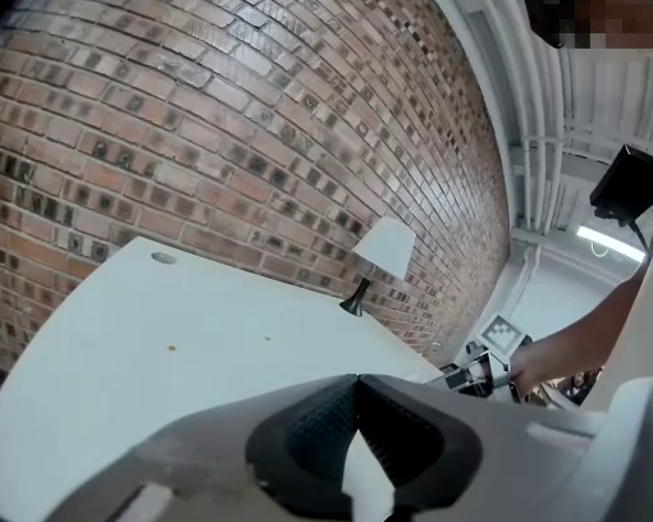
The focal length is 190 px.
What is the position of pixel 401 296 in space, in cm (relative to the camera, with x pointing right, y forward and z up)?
(43.4, 105.6, -20.4)

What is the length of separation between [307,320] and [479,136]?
1.556m

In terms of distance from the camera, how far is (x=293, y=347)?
0.318 meters

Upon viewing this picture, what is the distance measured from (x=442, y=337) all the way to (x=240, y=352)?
216.4 cm

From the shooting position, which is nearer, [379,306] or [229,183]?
[229,183]

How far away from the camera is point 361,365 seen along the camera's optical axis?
35.1 cm

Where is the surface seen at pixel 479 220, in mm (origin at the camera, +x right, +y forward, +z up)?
(1250, 1304, 361)

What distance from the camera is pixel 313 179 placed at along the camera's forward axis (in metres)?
0.593

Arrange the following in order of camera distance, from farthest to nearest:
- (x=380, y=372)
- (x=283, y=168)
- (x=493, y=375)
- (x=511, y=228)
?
1. (x=511, y=228)
2. (x=283, y=168)
3. (x=380, y=372)
4. (x=493, y=375)

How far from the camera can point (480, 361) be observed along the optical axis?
218mm

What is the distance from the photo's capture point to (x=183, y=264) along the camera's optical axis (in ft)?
1.330

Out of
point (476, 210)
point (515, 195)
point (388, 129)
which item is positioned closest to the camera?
point (388, 129)

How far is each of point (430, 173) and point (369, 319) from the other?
76.6cm

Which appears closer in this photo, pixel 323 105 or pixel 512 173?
pixel 323 105

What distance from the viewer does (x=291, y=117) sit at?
0.492 metres

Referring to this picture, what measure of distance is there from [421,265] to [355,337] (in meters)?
0.775

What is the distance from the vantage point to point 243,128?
1.477 feet

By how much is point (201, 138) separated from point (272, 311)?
0.459m

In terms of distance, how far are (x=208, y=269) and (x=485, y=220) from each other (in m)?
1.978

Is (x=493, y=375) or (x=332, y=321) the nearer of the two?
(x=493, y=375)

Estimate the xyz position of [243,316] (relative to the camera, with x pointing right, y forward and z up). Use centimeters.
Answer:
(-15.3, 33.8, -10.0)

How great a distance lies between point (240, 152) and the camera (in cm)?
46.9

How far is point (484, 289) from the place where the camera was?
6.926ft
